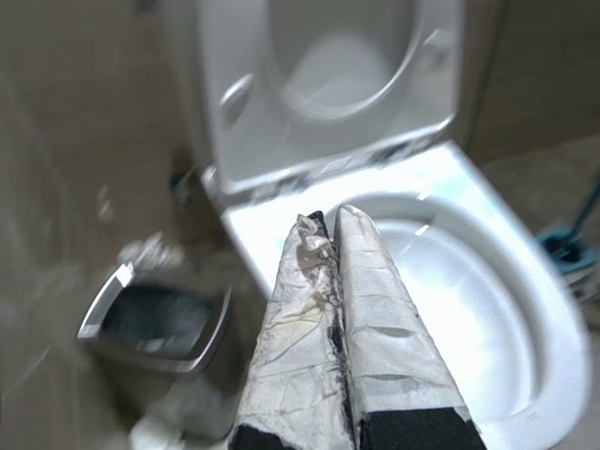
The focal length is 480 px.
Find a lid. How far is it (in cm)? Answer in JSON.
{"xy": [321, 85], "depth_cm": 68.2}
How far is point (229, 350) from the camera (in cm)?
82.6
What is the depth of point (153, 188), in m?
1.13
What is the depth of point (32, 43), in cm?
82.7
